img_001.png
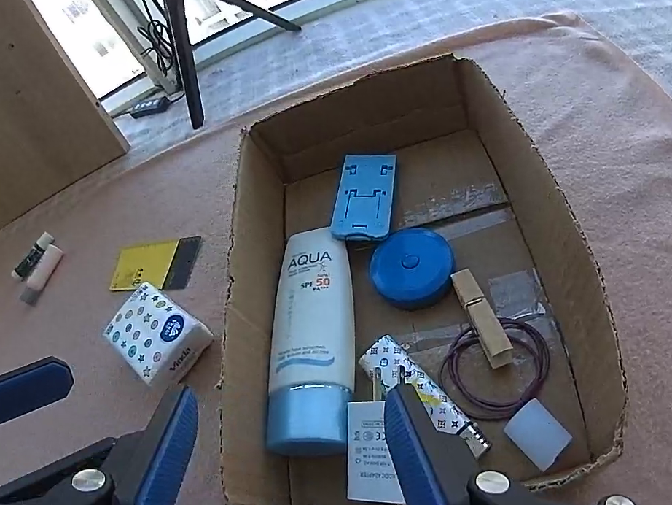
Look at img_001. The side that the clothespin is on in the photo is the right.
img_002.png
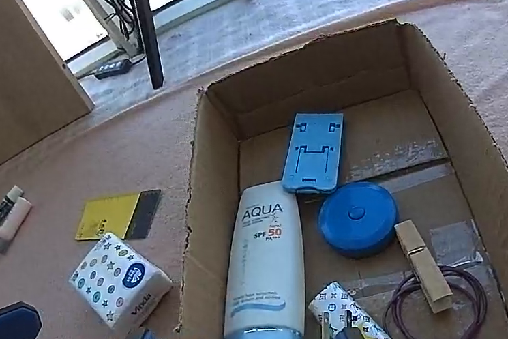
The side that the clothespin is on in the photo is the right.
